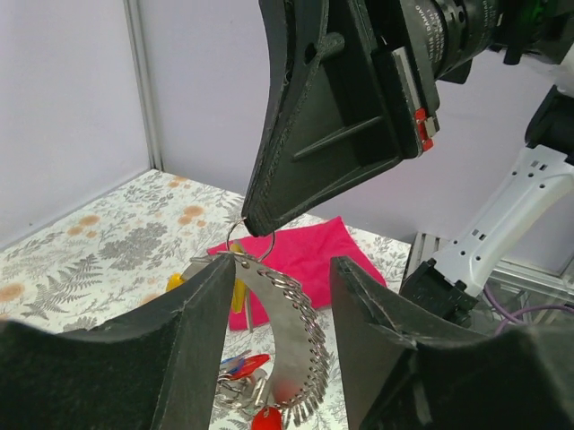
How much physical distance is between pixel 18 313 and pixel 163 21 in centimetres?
65.9

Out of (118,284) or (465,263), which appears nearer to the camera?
(465,263)

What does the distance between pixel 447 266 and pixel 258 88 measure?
0.55m

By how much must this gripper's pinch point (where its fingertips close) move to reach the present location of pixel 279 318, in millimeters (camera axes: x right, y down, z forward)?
(-1, 26, 7)

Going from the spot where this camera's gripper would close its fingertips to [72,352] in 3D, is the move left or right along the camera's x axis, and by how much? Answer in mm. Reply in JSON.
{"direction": "left", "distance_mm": 23}

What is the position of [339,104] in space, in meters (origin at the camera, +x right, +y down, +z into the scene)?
(0.024, -0.054, 0.164)

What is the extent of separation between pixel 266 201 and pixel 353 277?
0.176 ft

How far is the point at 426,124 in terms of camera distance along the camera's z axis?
0.525ft

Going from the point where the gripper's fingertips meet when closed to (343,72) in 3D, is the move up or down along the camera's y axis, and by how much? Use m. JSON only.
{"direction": "up", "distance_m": 0.087}

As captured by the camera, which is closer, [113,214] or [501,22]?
[501,22]

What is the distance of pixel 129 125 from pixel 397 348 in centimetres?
96.3

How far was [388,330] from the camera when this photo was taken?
0.07m

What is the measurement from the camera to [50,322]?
52.8 centimetres

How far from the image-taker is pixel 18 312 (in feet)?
1.77

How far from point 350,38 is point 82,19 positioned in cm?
77.7

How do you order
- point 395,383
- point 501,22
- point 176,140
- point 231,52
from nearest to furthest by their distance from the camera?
point 395,383, point 501,22, point 231,52, point 176,140

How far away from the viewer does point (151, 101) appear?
35.39 inches

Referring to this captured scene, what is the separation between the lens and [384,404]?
69mm

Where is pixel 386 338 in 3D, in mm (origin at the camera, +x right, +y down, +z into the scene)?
(19, 23, 68)

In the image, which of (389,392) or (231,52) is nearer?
(389,392)

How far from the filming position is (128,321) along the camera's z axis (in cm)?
7.7

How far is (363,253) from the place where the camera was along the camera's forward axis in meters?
0.69

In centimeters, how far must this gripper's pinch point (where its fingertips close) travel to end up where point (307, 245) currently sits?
55.2

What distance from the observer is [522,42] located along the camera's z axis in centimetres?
21.8

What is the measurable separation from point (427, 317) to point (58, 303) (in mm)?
635

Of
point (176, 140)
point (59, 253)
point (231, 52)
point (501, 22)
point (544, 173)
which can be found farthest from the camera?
point (176, 140)

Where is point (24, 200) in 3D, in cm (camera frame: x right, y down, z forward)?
(-53.3, -3.9, 69.4)
